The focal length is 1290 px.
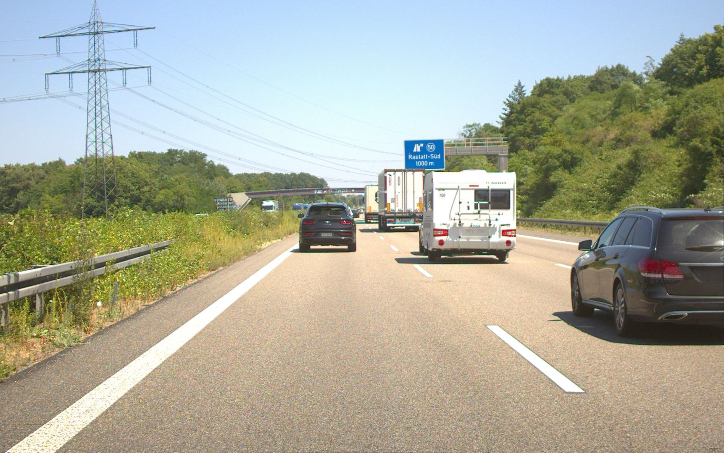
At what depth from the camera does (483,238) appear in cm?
3338

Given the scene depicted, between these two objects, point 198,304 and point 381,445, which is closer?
point 381,445

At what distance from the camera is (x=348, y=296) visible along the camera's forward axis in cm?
2195

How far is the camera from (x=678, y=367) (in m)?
12.2

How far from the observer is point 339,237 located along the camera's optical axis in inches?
1686

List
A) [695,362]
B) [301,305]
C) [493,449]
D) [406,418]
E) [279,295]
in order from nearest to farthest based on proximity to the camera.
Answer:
[493,449] < [406,418] < [695,362] < [301,305] < [279,295]

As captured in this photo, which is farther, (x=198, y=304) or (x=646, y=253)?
(x=198, y=304)

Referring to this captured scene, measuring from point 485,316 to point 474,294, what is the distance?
14.9 ft

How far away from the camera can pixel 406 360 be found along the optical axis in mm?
12875

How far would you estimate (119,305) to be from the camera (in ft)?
64.0

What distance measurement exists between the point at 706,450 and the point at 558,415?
1.50m

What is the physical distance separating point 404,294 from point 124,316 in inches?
242

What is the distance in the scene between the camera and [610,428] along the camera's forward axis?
29.3ft

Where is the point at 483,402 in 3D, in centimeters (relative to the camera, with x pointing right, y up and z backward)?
(96, -140, -1006)

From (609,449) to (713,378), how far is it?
139 inches

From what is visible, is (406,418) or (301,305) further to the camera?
(301,305)

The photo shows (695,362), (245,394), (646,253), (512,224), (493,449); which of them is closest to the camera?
(493,449)

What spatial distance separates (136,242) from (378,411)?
13845 mm

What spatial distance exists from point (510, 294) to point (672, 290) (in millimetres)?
9194

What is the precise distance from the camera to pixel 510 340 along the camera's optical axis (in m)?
14.7

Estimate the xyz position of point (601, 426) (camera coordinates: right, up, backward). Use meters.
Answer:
(1.68, -1.42, -9.01)

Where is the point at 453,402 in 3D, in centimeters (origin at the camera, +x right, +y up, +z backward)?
(73, -140, -1007)

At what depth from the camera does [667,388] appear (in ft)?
35.5
